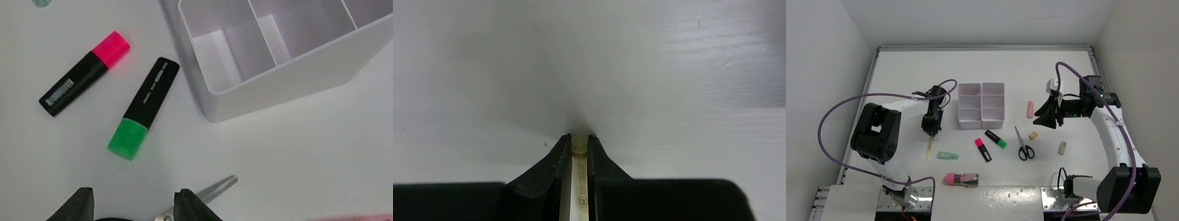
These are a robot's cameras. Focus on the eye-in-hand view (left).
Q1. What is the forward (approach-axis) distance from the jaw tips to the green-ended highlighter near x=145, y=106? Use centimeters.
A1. 18.7 cm in the pointing direction.

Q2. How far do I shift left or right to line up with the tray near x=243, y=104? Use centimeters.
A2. About 9.2 cm right, I think.

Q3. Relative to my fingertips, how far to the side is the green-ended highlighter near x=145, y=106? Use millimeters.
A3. Estimate: 10 mm right.

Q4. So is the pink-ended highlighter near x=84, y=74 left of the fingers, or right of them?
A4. left

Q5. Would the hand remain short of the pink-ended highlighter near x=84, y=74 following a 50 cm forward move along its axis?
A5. No.

